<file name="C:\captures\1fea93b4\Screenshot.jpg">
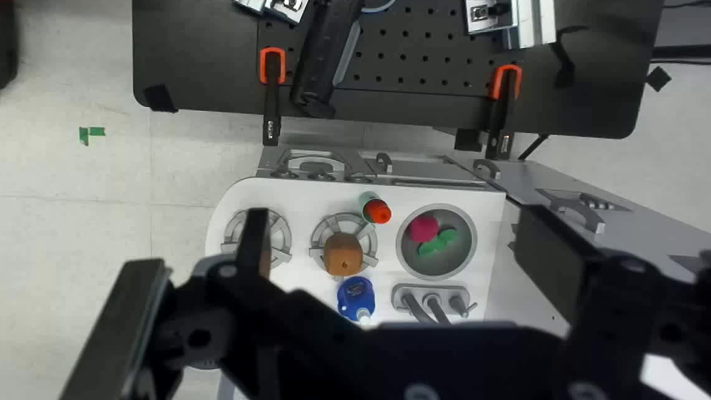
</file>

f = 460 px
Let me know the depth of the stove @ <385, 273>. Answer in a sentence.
In this image, the depth of the stove @ <385, 273> is roughly 92.7 centimetres.

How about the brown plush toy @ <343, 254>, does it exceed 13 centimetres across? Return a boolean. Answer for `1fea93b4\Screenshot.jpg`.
false

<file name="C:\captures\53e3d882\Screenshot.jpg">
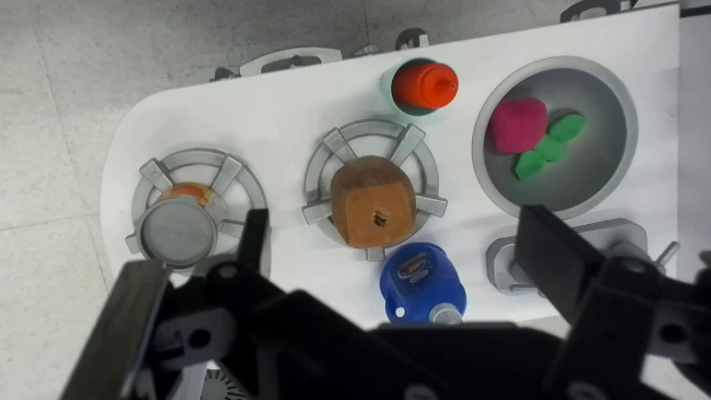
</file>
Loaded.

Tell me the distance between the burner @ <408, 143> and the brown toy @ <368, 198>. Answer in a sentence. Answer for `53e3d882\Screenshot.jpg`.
Measured point to point, the burner @ <408, 143> and the brown toy @ <368, 198> are 7.6 centimetres apart.

